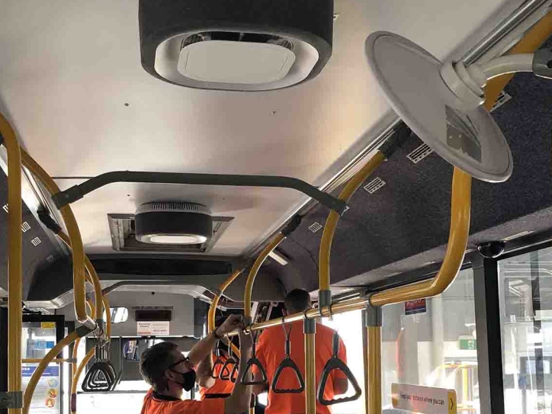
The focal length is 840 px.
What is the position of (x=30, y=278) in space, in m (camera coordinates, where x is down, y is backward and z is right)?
(0.62, -7.22, -2.11)

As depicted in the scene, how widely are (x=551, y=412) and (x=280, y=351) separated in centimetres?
238

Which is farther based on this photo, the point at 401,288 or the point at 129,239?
the point at 129,239

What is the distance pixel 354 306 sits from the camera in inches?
123

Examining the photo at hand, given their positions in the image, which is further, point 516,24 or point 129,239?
point 129,239

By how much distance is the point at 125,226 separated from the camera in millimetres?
6316

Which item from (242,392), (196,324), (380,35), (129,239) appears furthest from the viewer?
(196,324)

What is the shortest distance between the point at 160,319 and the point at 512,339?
5.87m

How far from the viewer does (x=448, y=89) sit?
4.48ft

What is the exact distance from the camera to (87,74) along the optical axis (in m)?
2.74

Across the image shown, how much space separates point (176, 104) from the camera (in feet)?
10.3

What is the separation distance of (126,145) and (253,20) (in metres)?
1.98

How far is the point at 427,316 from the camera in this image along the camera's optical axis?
524 cm

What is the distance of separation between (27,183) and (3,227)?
0.82 meters

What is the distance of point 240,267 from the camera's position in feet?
19.1

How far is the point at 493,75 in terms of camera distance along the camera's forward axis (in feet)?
4.40

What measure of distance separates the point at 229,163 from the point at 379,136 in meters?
0.92

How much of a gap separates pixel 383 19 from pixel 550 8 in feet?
2.17

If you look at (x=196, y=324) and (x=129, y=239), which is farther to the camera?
(x=196, y=324)

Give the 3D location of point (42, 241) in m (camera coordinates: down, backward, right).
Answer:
(0.26, -6.42, -1.79)

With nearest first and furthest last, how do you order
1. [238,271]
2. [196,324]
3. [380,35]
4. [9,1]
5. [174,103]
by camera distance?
[380,35] → [9,1] → [174,103] → [238,271] → [196,324]

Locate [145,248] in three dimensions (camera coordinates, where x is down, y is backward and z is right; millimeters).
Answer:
(372, -7447, -1160)

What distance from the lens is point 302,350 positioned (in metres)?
5.74
